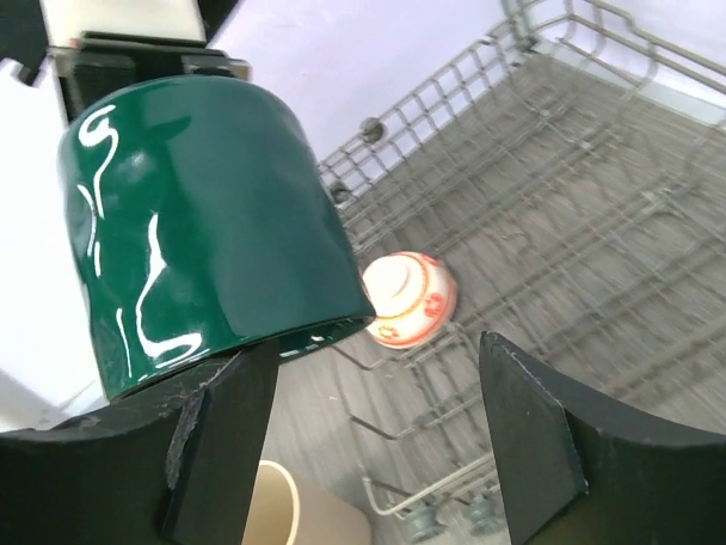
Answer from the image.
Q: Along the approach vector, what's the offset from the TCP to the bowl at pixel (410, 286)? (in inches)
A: 8.9 in
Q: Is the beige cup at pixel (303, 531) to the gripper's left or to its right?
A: left
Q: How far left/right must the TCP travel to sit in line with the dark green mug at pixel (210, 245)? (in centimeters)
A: 4.1 cm to the left
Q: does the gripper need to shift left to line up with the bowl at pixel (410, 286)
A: no
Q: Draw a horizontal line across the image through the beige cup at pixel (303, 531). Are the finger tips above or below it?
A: above
